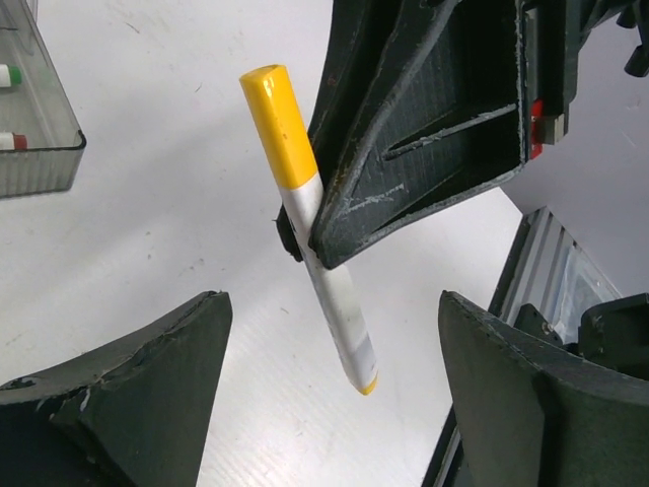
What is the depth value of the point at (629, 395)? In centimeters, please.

6.2 centimeters

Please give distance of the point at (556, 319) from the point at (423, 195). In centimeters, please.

47.8 centimeters

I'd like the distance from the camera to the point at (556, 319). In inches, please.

21.1 inches

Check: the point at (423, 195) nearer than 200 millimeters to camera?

yep

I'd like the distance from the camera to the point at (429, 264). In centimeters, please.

44.5 centimeters

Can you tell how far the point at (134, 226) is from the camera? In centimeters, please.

29.4 centimeters

